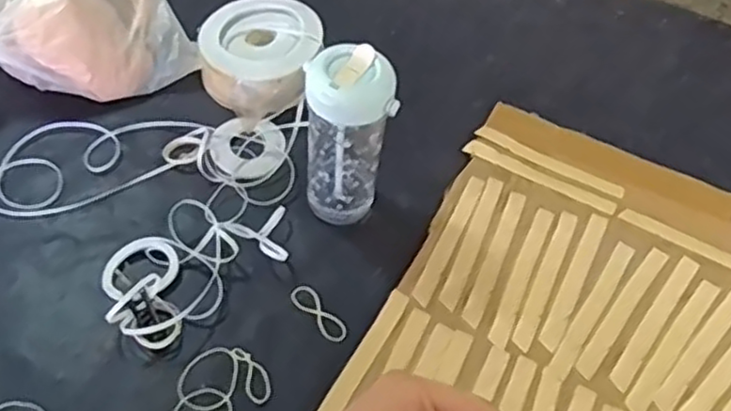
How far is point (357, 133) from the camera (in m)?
0.717
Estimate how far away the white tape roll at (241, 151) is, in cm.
86.9
